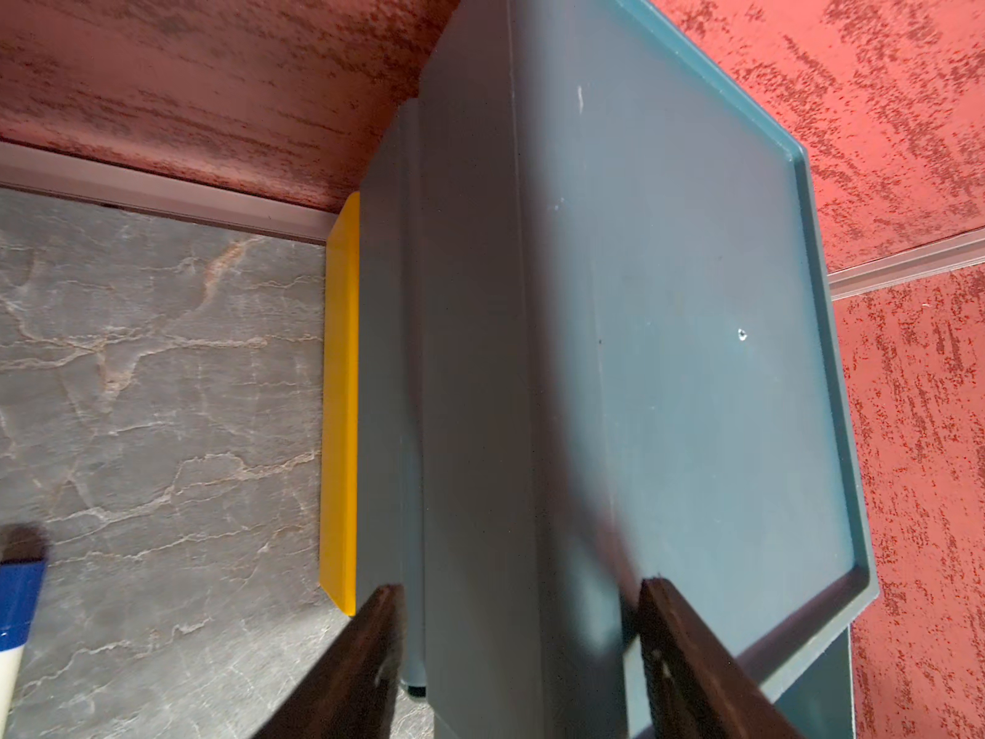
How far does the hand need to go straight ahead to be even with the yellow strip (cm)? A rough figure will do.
14 centimeters
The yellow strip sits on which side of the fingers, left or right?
left
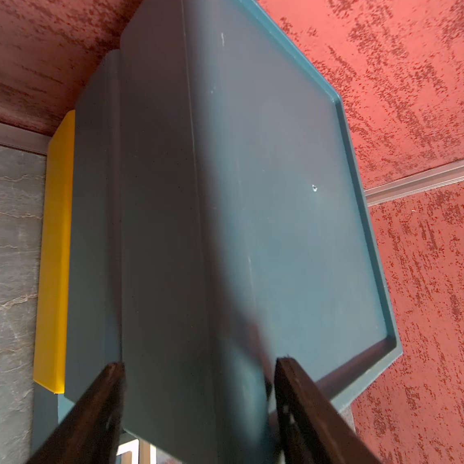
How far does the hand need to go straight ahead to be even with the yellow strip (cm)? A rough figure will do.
12 centimeters
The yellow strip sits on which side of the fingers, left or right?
left
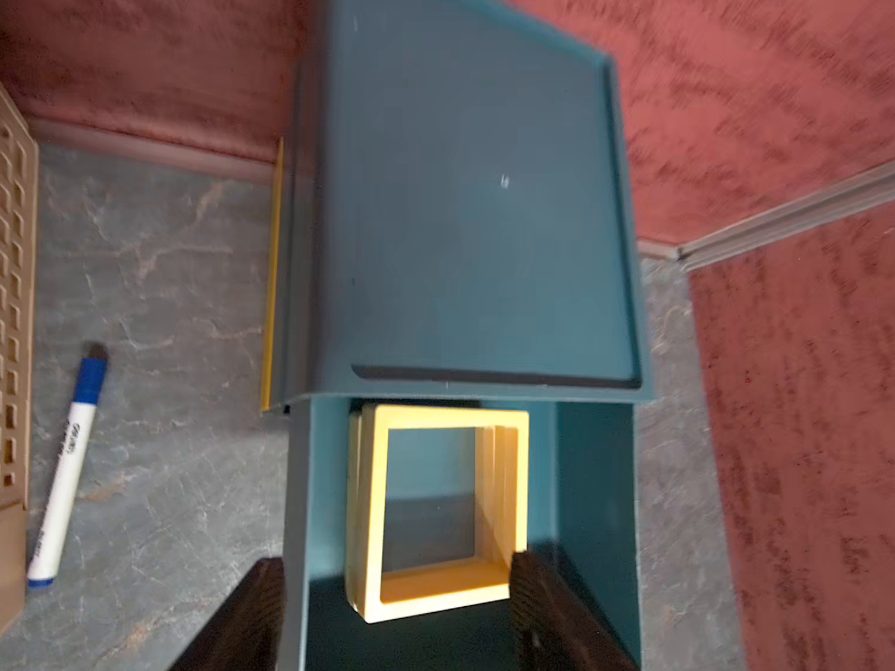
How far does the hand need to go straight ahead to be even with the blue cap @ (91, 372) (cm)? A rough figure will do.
19 centimeters
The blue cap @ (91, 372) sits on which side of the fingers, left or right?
left
